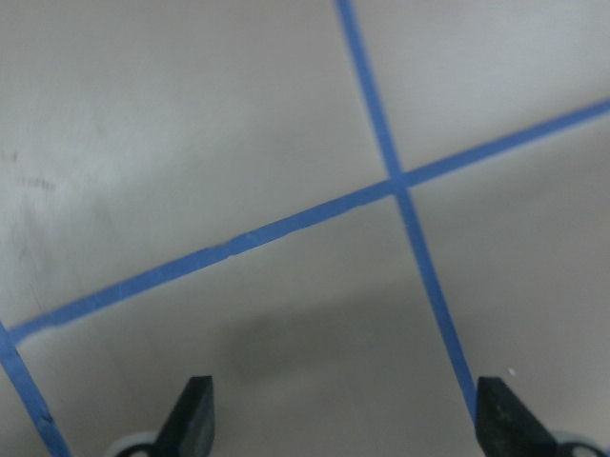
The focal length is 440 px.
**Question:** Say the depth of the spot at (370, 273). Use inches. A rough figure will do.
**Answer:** 11 inches

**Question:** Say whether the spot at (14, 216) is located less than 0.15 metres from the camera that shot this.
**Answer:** no

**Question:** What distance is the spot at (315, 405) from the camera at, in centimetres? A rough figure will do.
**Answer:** 28 centimetres

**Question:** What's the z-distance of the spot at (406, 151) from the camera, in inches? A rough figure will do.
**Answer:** 11 inches

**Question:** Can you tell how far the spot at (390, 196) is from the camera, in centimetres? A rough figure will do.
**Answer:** 28 centimetres

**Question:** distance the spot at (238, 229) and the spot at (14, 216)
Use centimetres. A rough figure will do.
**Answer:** 13 centimetres

